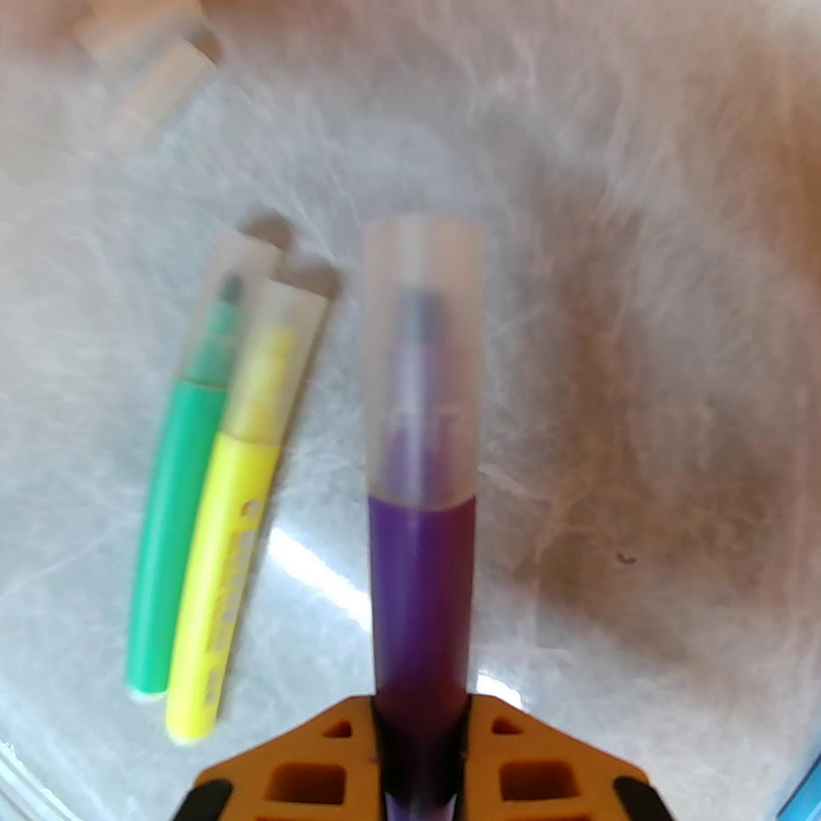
Question: Suppose the wrist-camera picture is spun 180 degrees. Of the translucent cap at (x=288, y=315) or the white block at (x=178, y=73), which ends up closer to the image's top?
Answer: the translucent cap

Question: Splitting the image down the middle, would the right piece hold less or more of the white block at (x=178, y=73) than the left piece?
Answer: less

